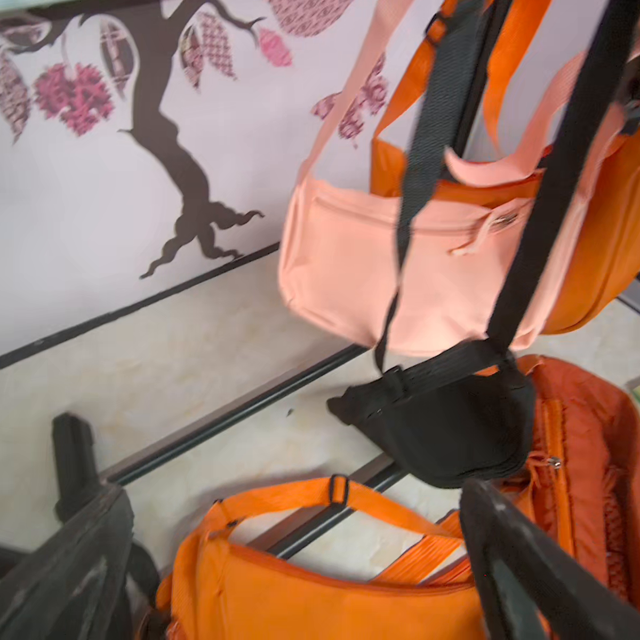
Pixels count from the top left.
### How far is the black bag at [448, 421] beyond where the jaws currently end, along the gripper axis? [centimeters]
About 28 cm along the axis.

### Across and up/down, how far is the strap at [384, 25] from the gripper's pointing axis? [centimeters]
It's 6 cm right and 13 cm up in the gripper's frame.

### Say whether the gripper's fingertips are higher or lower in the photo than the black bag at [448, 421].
In the photo, the gripper's fingertips appear lower than the black bag at [448, 421].

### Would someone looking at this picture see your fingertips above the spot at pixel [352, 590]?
Yes.

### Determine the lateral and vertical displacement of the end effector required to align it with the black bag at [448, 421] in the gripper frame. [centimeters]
It's 20 cm right and 23 cm down.

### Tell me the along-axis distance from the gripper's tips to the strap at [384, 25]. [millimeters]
Still 198 mm.

